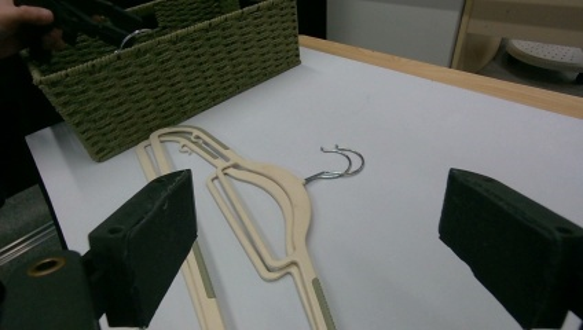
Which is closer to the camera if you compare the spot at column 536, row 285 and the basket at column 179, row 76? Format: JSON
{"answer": "spot at column 536, row 285"}
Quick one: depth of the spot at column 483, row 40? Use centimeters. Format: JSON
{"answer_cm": 148.5}
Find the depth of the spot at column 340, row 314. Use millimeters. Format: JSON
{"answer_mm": 214}
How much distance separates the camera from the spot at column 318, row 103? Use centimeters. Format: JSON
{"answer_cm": 43.9}
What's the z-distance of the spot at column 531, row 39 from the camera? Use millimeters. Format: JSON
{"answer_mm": 1170}
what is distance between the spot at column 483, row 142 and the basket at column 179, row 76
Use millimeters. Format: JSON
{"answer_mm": 389}
